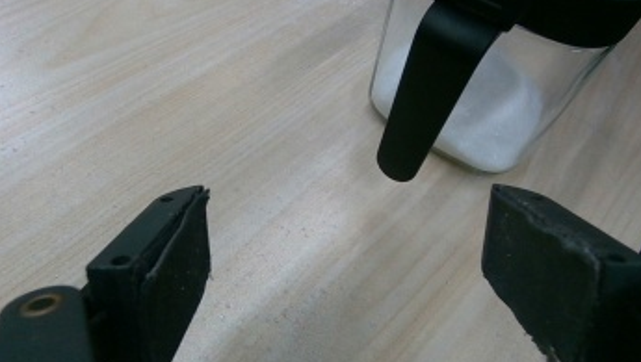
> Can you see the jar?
yes
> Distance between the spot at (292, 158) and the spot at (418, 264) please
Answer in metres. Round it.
Measured in 3D, the distance from the spot at (292, 158) to the spot at (418, 264) is 0.06 m.
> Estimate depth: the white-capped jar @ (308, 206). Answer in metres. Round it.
There isn't a white-capped jar in this view.
